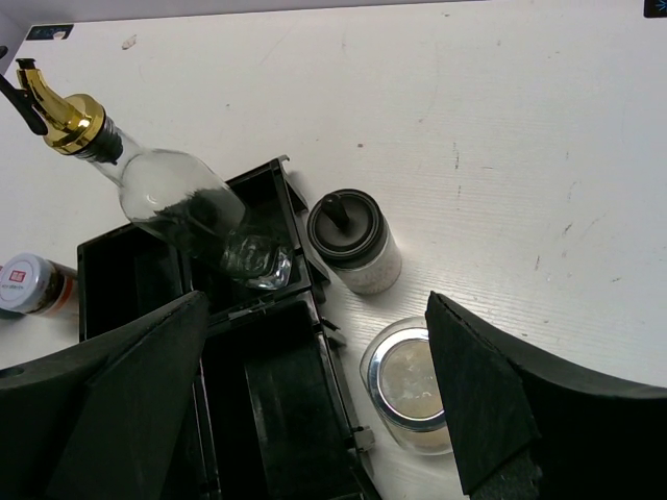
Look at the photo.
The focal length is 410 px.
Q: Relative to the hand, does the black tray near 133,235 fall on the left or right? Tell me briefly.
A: Hmm, left.
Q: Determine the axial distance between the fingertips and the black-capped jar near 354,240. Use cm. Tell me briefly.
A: Something like 12.8 cm.
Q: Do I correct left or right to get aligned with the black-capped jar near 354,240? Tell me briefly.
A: Right, judging by the image.
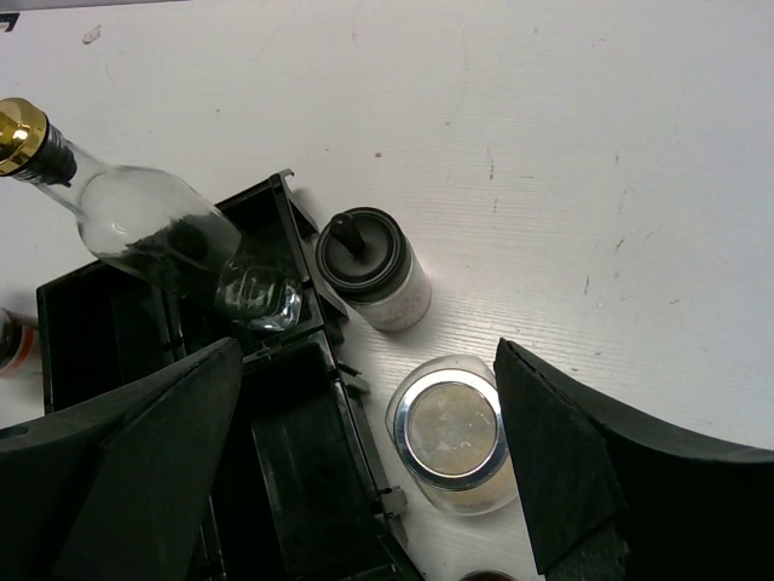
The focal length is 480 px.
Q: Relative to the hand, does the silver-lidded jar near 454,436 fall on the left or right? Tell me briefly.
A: Hmm, right.
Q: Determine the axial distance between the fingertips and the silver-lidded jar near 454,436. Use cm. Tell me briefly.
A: Something like 2.8 cm.
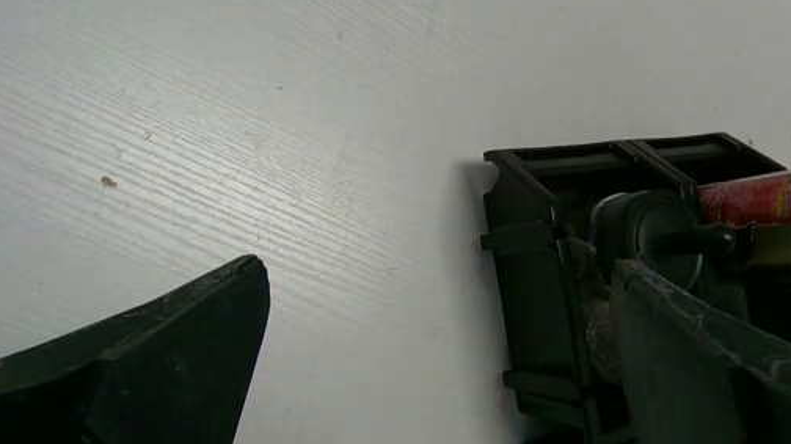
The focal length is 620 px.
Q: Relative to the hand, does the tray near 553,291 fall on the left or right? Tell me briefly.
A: Hmm, right.
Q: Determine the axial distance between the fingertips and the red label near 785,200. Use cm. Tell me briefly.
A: Something like 15.4 cm.
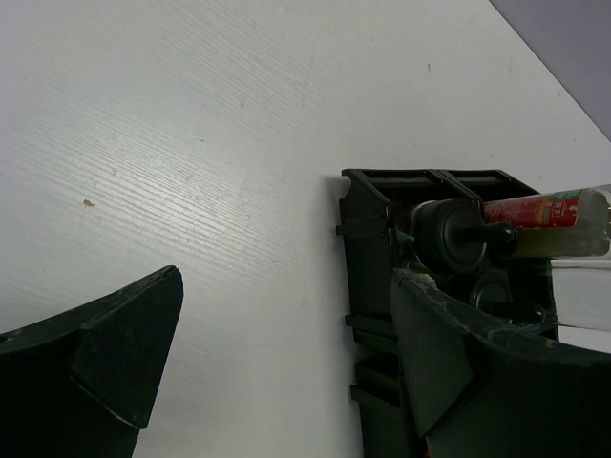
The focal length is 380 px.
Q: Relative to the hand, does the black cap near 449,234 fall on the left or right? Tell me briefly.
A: Hmm, right.
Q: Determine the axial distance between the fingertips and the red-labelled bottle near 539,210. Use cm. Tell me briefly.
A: Something like 14.6 cm.
